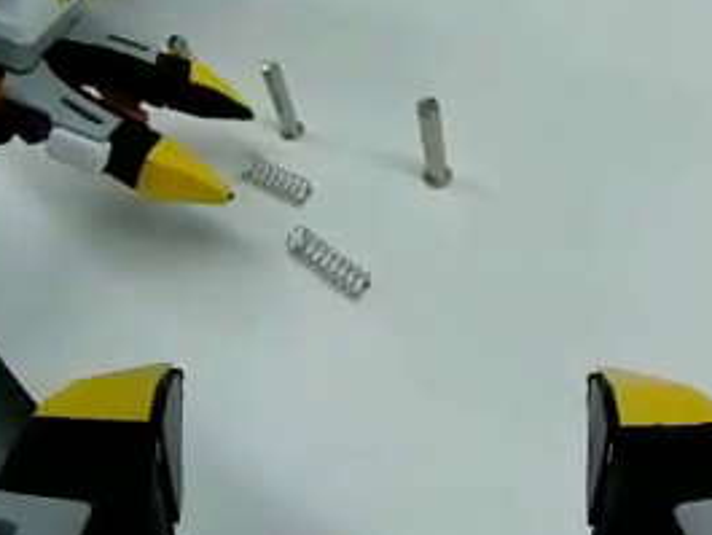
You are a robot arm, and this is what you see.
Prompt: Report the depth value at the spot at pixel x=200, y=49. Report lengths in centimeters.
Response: 45 centimeters

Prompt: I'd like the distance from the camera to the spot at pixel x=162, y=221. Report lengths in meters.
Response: 0.35 meters

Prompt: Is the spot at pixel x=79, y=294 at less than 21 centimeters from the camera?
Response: No

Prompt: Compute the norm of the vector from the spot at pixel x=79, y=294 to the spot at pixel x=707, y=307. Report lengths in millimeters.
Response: 357 millimeters

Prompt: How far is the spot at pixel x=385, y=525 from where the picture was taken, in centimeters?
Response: 23 centimeters

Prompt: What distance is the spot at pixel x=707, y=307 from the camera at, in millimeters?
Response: 247 millimeters

